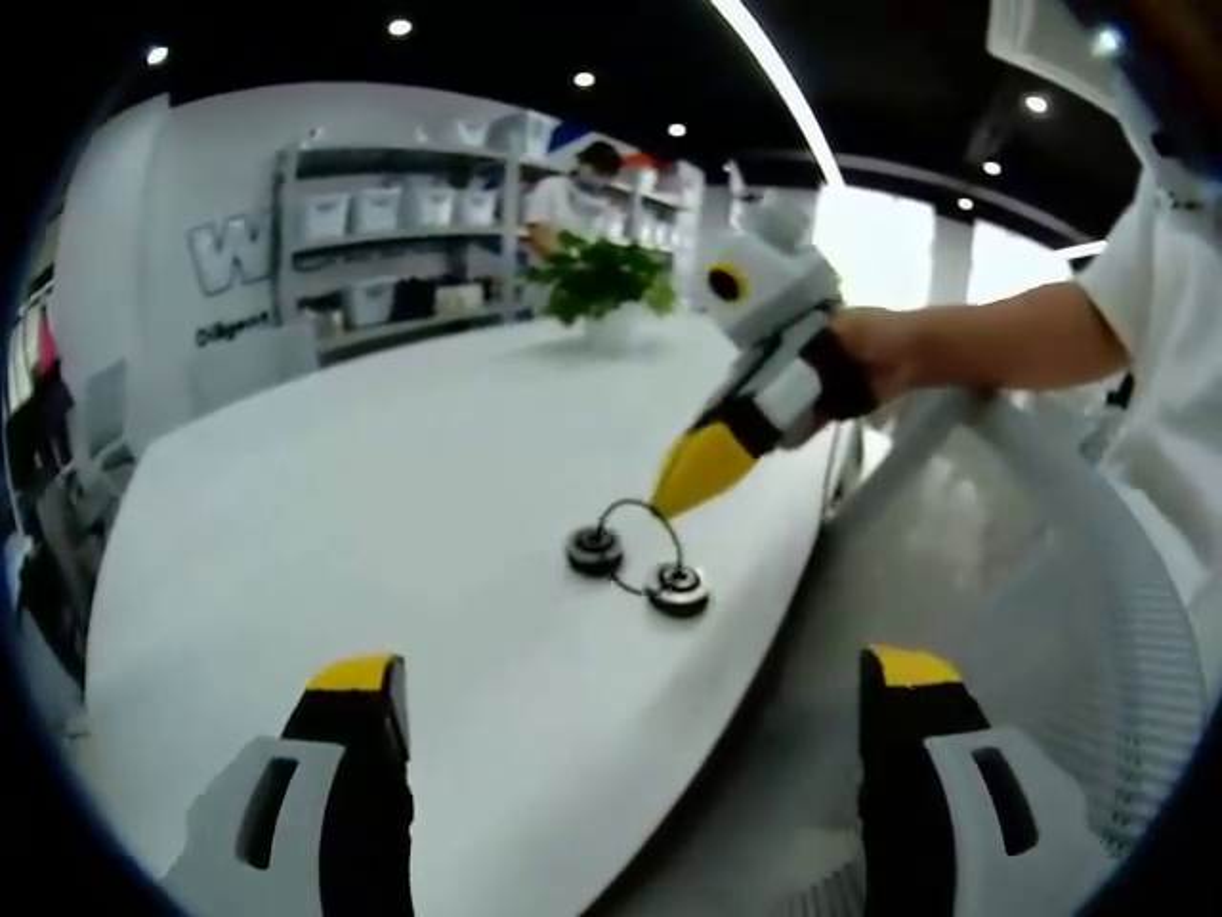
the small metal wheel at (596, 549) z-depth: 11.5 inches.
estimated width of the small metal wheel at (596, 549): 1.6 inches.
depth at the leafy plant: 33.5 inches.
